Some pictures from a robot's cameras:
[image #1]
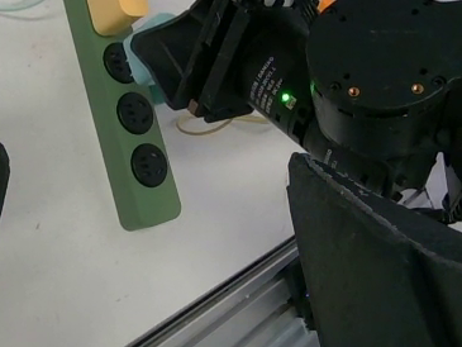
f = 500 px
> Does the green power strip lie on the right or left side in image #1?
left
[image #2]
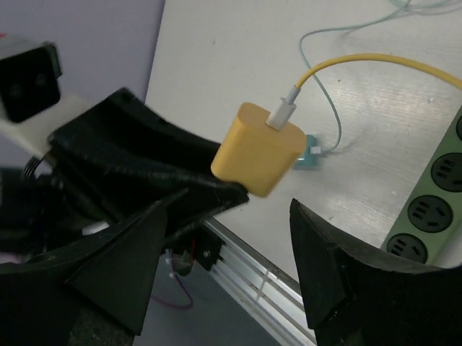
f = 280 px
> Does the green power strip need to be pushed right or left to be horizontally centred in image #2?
left
